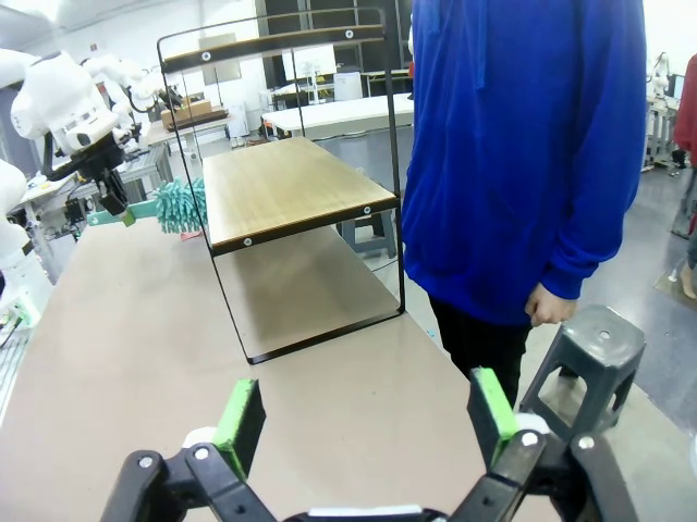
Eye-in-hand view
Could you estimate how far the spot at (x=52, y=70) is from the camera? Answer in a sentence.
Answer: Measured from the camera, the spot at (x=52, y=70) is 420 millimeters away.
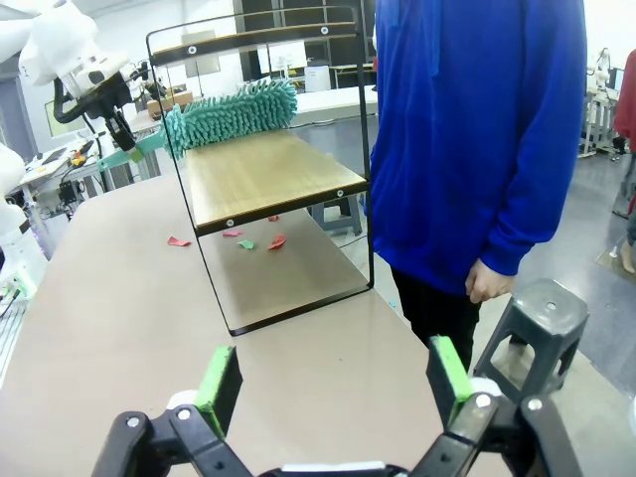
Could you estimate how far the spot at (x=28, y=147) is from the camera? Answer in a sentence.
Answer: Measured from the camera, the spot at (x=28, y=147) is 4150 millimeters away.
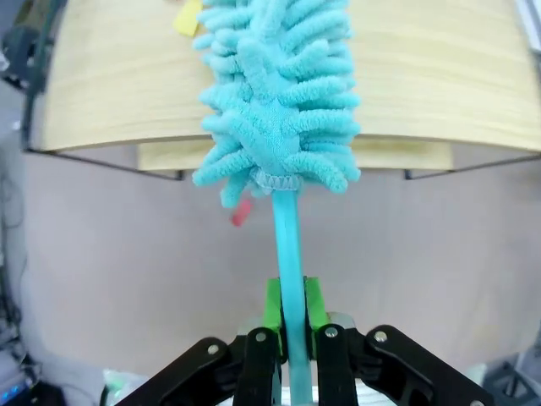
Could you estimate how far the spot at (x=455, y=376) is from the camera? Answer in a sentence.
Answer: Measured from the camera, the spot at (x=455, y=376) is 72 millimeters away.
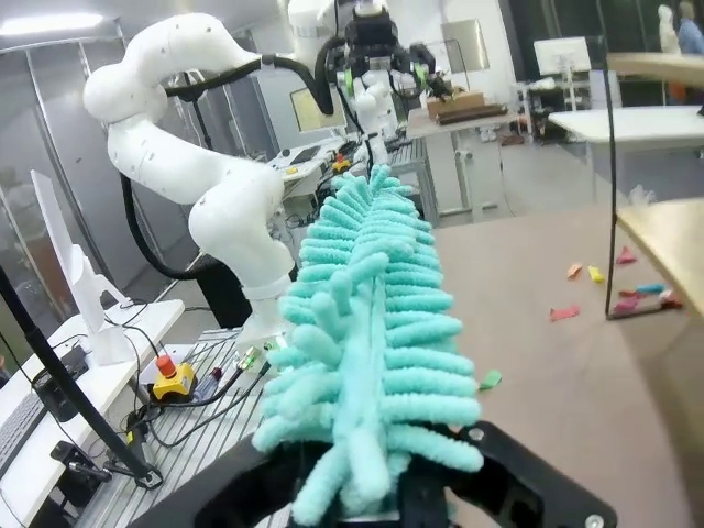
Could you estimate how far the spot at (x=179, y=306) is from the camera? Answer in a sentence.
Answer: Measured from the camera, the spot at (x=179, y=306) is 983 millimeters away.
